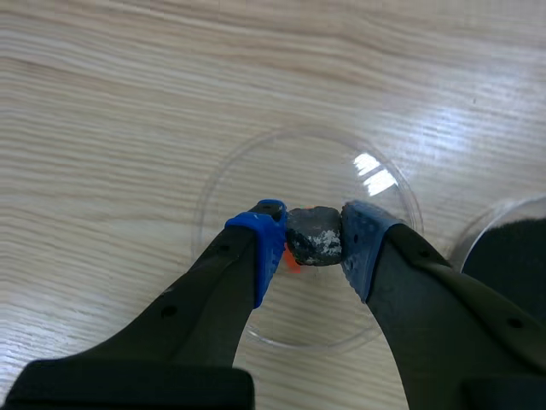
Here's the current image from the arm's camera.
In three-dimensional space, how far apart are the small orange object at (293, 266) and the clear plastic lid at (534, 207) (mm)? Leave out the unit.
102
